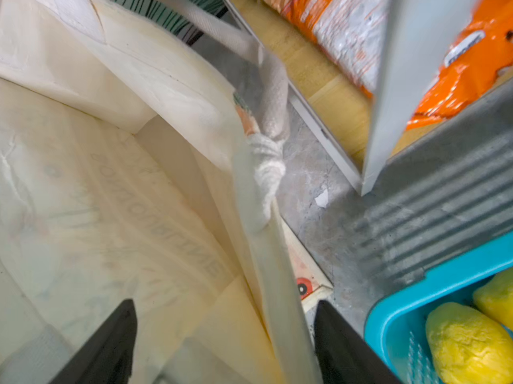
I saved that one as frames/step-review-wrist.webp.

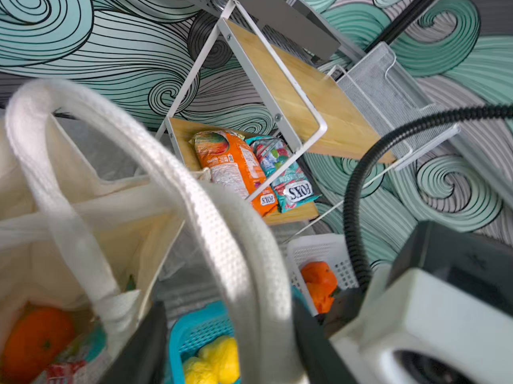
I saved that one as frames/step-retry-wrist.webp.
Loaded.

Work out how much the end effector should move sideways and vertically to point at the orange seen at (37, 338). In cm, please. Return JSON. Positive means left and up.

{"left_cm": 19.2, "up_cm": -19.8}

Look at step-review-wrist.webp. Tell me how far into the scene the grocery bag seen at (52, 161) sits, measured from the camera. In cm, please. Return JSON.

{"result_cm": 24.1}

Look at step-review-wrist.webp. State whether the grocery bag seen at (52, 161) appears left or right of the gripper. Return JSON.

{"result": "left"}

